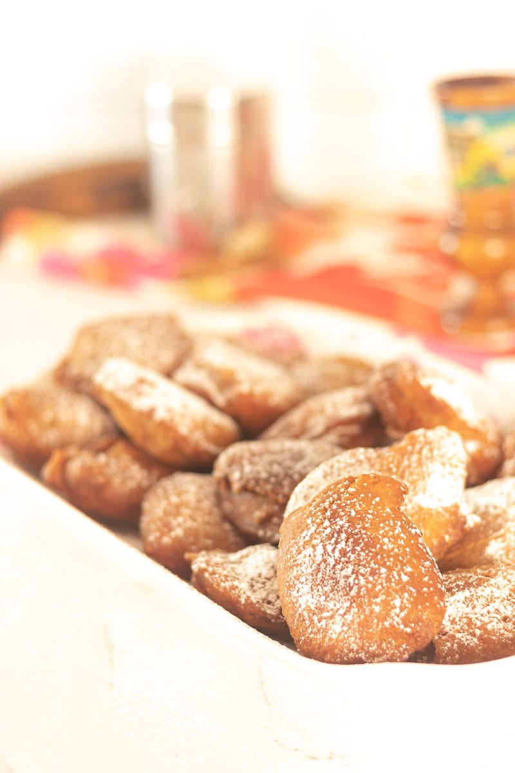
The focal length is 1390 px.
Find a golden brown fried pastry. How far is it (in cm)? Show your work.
Position in the image: (357, 575)
Edge pixels: (336, 480), (378, 660)
Apparent size = √((378 - 336)² + (660 - 480)²) = 185 px
Physical size ≈ 6.0 cm
Distance = focal length × physical size / apparent size = 1390 × 6.0 / 185 = 45.1 cm
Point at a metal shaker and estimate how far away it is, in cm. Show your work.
Position in the image: (207, 163)
Edge pixels: (205, 250), (208, 89)
Apparent size = √((208 - 205)² + (250 - 89)²) = 161 px
Physical size ≈ 9.2 cm
Distance = focal length × physical size / apparent size = 1390 × 9.2 / 161 = 79.4 cm
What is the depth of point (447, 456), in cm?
48.9
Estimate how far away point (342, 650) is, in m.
0.45
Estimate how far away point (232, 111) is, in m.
0.78
